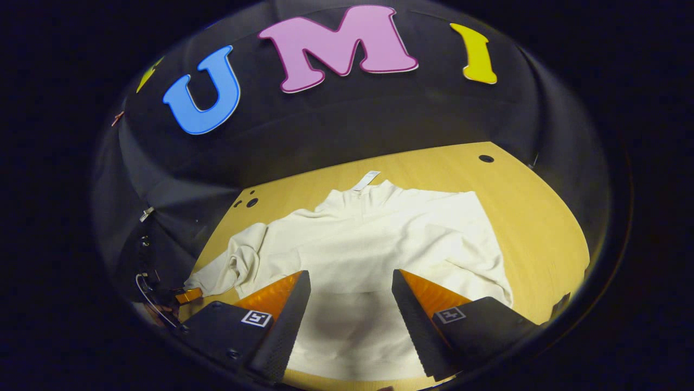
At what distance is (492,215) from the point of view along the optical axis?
288 mm

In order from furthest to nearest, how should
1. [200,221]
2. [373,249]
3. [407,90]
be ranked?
[200,221], [407,90], [373,249]

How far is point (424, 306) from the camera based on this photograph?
7.8cm

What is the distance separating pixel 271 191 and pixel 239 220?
0.181 meters

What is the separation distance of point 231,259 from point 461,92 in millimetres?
829

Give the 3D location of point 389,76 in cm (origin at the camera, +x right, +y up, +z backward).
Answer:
(11.3, 37.8, -34.8)

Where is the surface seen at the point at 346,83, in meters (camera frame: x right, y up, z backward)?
(-0.004, 0.354, -0.370)

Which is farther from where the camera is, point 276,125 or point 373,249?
point 276,125

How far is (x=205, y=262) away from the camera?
0.396 m

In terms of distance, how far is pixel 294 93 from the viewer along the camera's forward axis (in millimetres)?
376

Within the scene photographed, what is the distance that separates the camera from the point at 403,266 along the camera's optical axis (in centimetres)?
25.0

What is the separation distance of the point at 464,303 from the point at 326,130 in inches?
21.87

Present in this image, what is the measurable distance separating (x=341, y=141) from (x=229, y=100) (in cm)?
40.4

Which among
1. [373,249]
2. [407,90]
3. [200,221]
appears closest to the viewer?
[373,249]

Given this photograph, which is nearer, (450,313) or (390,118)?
(450,313)

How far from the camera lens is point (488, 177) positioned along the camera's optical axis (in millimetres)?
387

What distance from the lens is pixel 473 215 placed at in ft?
0.969

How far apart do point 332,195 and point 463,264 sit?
37.9 centimetres

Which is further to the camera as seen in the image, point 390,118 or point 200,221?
point 200,221

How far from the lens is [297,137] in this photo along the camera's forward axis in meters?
0.514

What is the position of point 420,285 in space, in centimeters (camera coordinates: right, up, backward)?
(5.3, -7.1, -10.6)

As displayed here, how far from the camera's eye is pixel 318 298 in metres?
0.248

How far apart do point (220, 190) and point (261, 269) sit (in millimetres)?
549
